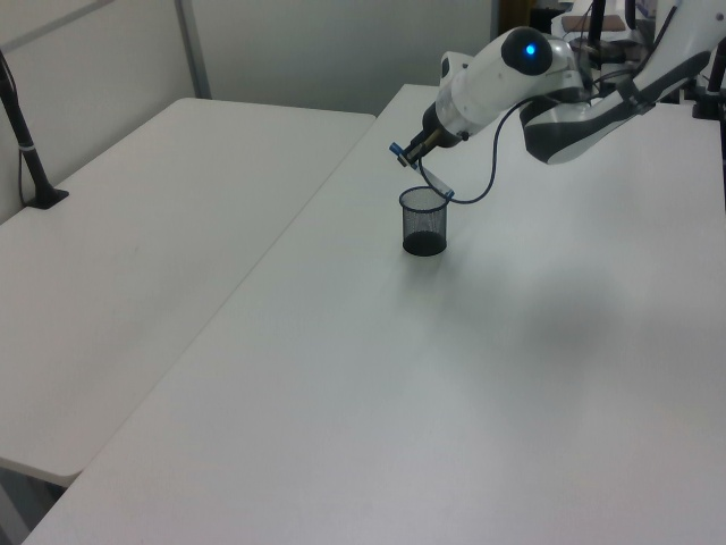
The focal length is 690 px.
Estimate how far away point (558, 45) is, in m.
0.967
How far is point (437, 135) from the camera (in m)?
1.079
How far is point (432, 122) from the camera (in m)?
1.071
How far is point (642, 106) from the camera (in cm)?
92.4
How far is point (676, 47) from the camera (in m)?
0.865
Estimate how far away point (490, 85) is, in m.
0.935
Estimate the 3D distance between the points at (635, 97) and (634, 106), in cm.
1.4
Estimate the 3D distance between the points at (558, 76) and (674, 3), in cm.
16.7
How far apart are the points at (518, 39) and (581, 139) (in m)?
0.164
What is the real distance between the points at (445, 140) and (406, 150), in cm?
6.8
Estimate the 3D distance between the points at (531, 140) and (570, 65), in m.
0.115
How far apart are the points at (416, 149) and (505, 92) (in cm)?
21.4
